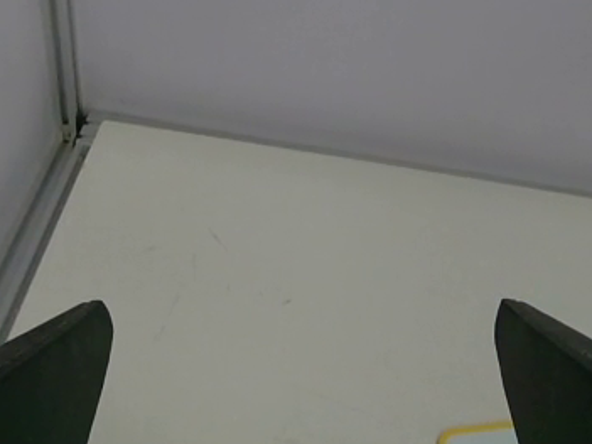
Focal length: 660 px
Q: Distance of the spot at (x=191, y=255) from the lens? Answer in a sentence.
A: The camera is separated from the spot at (x=191, y=255) by 0.72 m.
Q: What depth would a depth sensor at the camera report for the spot at (x=446, y=26)? Answer in a sentence.
A: Measured from the camera, the spot at (x=446, y=26) is 0.77 m away.
Q: What's the range from the camera to the spot at (x=446, y=336)? Answer in a sentence.
A: Relative to the camera, the spot at (x=446, y=336) sits at a depth of 0.68 m.
Q: camera to the spot at (x=41, y=130) distance pls
Answer in a sentence.
A: Along the camera's viewing axis, the spot at (x=41, y=130) is 0.82 m out.
